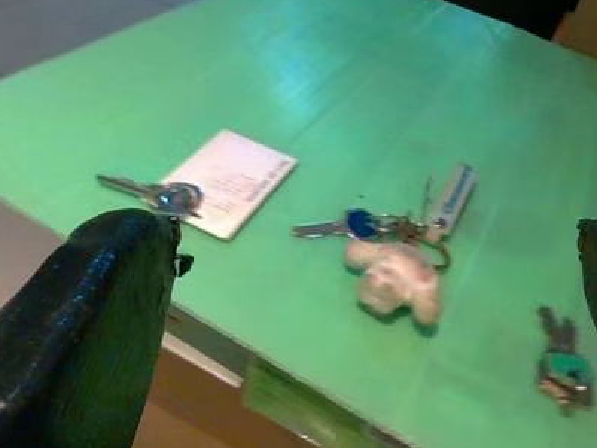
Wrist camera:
measured distance the white card located at <241, 179> to the whitish soft charm located at <399, 255> - 10.5 centimetres
camera range to the green fob located at <560, 366> - 27.2 centimetres
est. distance point <237, 393> to the green fob located at <560, 366> - 15.2 centimetres
deeper of the whitish soft charm located at <399, 255> and the white card located at <241, 179> - The white card
depth reading for point <292, 277> - 29.5 centimetres
